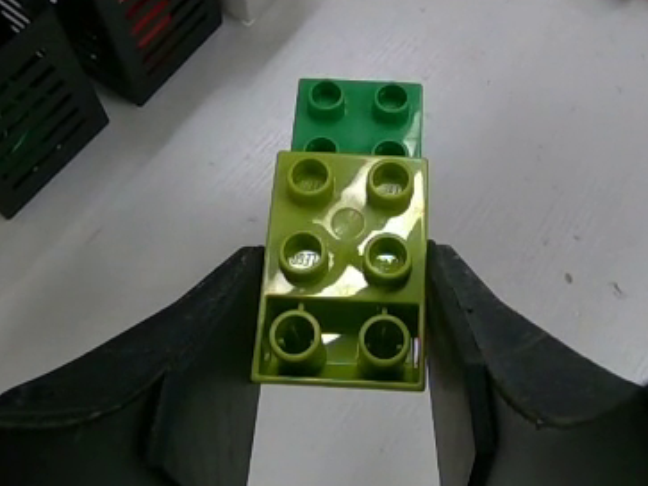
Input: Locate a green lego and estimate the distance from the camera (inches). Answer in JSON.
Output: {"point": [357, 109], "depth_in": 5.9}
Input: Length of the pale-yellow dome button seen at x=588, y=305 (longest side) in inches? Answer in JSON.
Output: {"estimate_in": null}
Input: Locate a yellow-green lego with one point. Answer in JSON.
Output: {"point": [347, 245]}
